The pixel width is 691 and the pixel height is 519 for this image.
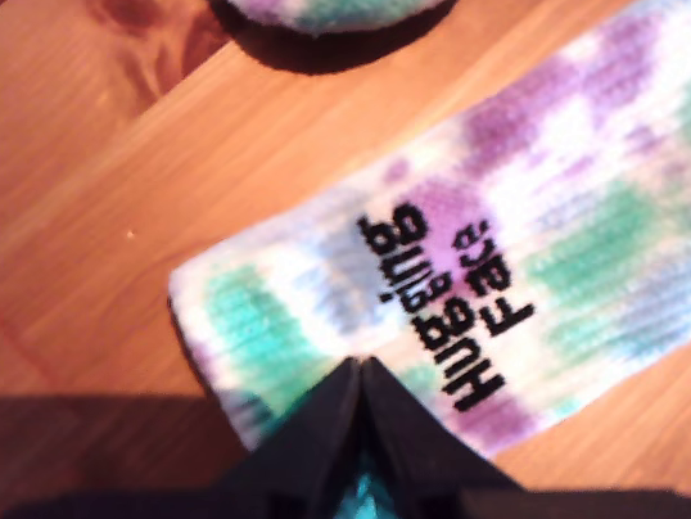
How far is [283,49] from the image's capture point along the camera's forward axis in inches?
4.99

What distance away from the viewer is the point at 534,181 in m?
0.12

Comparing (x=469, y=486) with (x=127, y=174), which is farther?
(x=127, y=174)

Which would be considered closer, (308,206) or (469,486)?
(469,486)

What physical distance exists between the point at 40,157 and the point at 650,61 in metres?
0.13

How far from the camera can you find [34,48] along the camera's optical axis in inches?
4.92

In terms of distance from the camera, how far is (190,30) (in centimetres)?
12.6

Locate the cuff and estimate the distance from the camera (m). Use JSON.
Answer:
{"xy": [288, 307], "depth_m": 0.121}

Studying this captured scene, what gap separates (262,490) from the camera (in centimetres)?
7.9

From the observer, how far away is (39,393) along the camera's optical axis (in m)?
0.12

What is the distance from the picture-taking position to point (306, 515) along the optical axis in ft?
0.24

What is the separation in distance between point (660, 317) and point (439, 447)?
0.06 meters

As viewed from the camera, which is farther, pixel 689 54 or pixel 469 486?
pixel 689 54

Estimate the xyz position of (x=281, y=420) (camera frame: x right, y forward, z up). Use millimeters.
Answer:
(-13, 119, -33)

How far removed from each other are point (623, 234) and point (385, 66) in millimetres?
63

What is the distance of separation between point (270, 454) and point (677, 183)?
0.10 m

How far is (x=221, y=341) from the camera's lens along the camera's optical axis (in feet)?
0.39

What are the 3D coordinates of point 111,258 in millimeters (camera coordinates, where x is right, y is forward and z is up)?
(-49, 123, 0)
